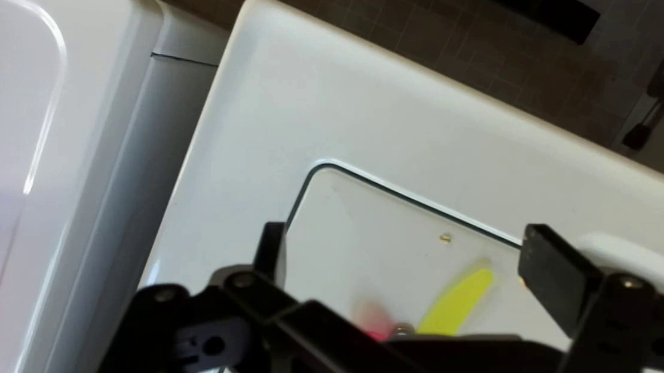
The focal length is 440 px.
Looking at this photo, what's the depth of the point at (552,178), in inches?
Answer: 11.4in
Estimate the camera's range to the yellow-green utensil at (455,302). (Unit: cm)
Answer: 30.6cm
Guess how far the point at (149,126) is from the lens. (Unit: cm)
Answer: 36.6cm
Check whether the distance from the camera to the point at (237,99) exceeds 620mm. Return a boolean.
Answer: false
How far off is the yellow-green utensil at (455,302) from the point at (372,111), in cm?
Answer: 14.4cm
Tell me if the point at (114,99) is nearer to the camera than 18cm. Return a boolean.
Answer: false
